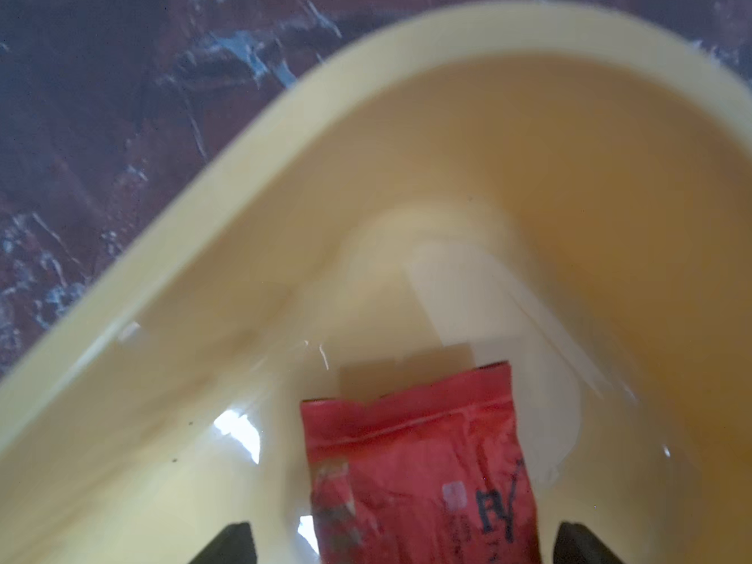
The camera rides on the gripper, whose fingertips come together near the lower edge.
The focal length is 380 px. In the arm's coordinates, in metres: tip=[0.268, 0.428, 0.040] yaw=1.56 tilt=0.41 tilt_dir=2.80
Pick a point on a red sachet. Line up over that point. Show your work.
Red sachet: pixel (421, 494)
Where the gripper would land: (405, 543)
Error right in the picture ≈ 0.003 m
Error up in the picture ≈ 0.014 m
Picture right, in the arm's axes = (cos(yaw), sin(yaw)) = (cos(1.56), sin(1.56)) = (0.011, 1.000)
Picture up, in the arm's axes = (-sin(yaw), cos(yaw)) = (-1.000, 0.011)
Move = error right × picture right + error up × picture up = 0.003 × (0.011, 1.000) + 0.014 × (-1.000, 0.011) = (-0.014, 0.003) m
Target = tip + move = (0.268, 0.428) + (-0.014, 0.003) = (0.254, 0.431) m
Length of the move = √((-0.014)² + 0.003²) = 0.014 m
Already lined up (within 0.02 m)? 0.014 < 0.02, so yes
